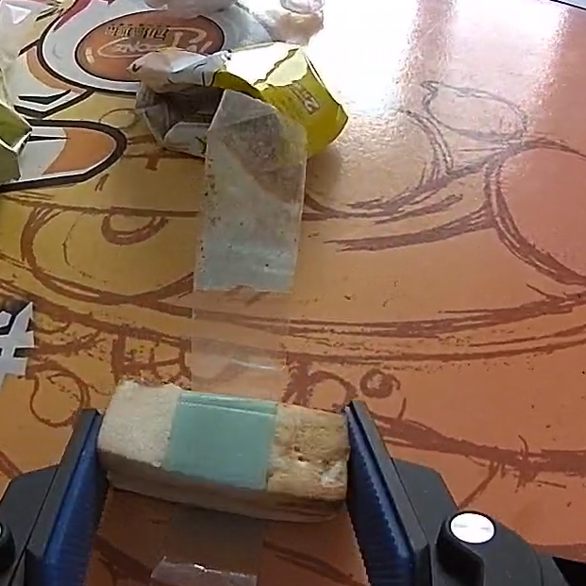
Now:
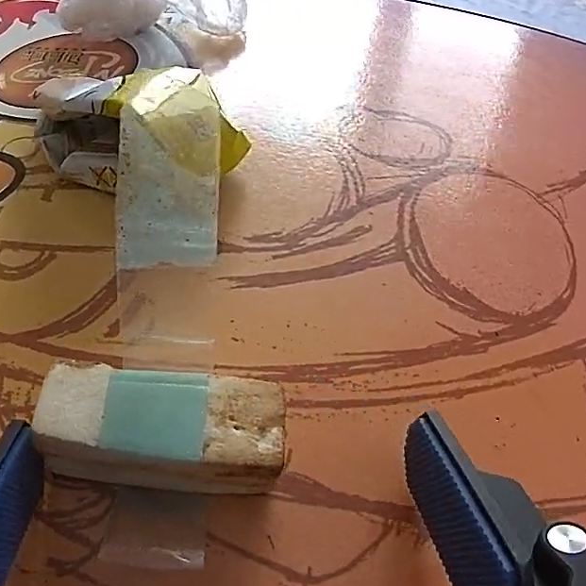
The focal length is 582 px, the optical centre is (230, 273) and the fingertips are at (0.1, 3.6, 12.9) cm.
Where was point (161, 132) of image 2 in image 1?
[273, 103]
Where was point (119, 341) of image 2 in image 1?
[241, 299]
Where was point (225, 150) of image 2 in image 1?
[328, 122]
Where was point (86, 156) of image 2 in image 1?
[192, 126]
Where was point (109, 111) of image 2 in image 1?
[220, 83]
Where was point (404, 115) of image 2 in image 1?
[482, 92]
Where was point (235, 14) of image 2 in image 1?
out of view
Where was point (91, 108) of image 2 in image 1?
[201, 79]
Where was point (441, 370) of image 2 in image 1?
[533, 327]
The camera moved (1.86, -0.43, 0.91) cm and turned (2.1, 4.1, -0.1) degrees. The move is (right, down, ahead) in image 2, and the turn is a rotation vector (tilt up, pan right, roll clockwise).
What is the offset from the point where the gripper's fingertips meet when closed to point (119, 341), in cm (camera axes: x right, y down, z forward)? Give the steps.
Match in image 1: (241, 299)
Lens distortion: small
Without the rotation = (241, 299) rotated by (-2.1, -4.1, 0.1) degrees = (199, 320)
Parallax in x = 199 − 119 = 80 px
Pixels from centre = 199 − 230 = -31 px
Depth = (focal length × move right − pixels from centre × move ahead) / parallax = (582 × 1.86 − (-31) × 0.91) / 80 = (1082.52 − (-28.21)) / 80 = 1110.73 / 80 = 13.9 cm
Right of the camera = (x − centre x) × depth / focal length = (119 − 230) × 13.9 / 582 = -2.7 cm
Down from the camera = (y − centre y) × depth / focal length = (341 − 273) × 13.9 / 582 = 1.6 cm
Offset = (right, down, depth) − fingertips = (-2.7, 1.6, 13.9) − (0.1, 3.6, 12.9) = (-2.8, -2.0, 1.0) cm
Between the fingers? maybe
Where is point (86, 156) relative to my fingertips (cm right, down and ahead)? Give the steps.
Match in image 1: (192, 126)
Lens distortion: small
Without the rotation = (192, 126) rotated by (-2.1, -4.1, 0.1) degrees = (151, 147)
Parallax in x = 151 − 86 = 65 px
Pixels from centre = 151 − 230 = -79 px
Depth = (focal length × move right − pixels from centre × move ahead) / parallax = (582 × 1.86 − (-79) × 0.91) / 65 = (1082.52 − (-71.89)) / 65 = 1154.41 / 65 = 17.8 cm
Right of the camera ≈ -4.5 cm
Down from the camera ≈ -3.7 cm
Offset = (right, down, depth) − fingertips = (-4.5, -3.7, 17.8) − (0.1, 3.6, 12.9) = (-4.6, -7.3, 4.9) cm
Between the fingers? no
